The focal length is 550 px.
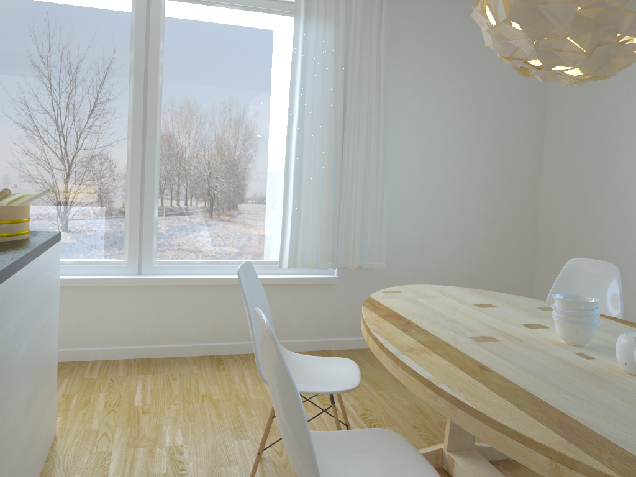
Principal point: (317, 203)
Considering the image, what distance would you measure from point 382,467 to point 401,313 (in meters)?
0.74

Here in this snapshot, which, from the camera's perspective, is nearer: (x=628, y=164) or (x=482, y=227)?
(x=628, y=164)

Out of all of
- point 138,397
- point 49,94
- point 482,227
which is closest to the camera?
point 138,397

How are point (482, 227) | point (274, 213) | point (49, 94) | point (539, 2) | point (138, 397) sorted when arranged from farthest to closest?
point (482, 227) > point (274, 213) > point (49, 94) > point (138, 397) > point (539, 2)

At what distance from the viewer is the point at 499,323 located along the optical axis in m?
2.12

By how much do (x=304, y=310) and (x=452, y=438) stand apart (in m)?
1.72

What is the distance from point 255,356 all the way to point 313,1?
8.65ft

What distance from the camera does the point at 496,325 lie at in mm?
2079

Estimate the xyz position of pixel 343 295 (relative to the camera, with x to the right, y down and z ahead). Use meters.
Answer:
(0.19, 0.67, 4.02)

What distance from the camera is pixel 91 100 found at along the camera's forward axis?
11.7 feet

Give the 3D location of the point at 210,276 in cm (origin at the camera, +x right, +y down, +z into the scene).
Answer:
(-74, 49, 375)

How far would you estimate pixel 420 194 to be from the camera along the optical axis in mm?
4143

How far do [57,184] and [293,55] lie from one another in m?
1.77

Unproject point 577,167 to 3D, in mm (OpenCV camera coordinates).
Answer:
(1918, -269, 4057)

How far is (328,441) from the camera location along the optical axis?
1651 millimetres

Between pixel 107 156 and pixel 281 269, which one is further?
pixel 281 269

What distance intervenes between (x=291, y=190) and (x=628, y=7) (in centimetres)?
258

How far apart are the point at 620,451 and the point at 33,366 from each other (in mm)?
1894

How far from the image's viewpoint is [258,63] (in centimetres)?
384

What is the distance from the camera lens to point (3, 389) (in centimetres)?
162

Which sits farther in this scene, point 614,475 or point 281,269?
point 281,269

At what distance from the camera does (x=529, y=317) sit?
223 centimetres

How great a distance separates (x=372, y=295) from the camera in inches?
99.1
